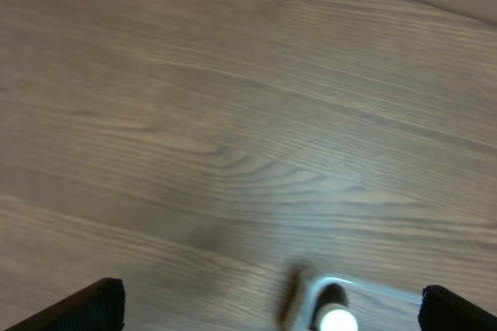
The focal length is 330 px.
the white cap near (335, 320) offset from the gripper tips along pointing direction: 12.2 cm
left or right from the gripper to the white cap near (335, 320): right
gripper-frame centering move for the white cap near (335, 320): right: 5.4 cm / down: 15.1 cm
